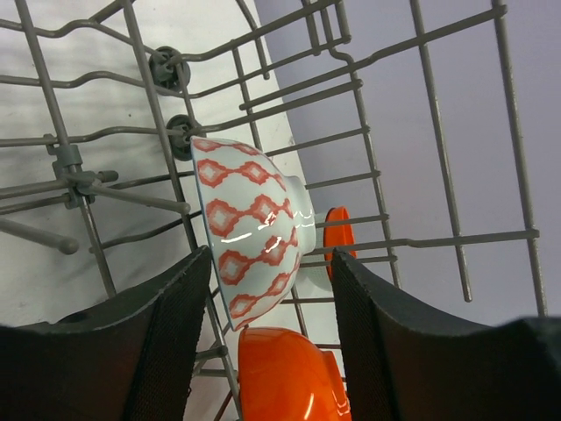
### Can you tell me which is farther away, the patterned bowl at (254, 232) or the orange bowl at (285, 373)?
orange bowl

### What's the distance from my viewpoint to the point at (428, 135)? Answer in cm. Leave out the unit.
47.9

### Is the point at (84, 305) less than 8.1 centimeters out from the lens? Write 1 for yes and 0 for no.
0

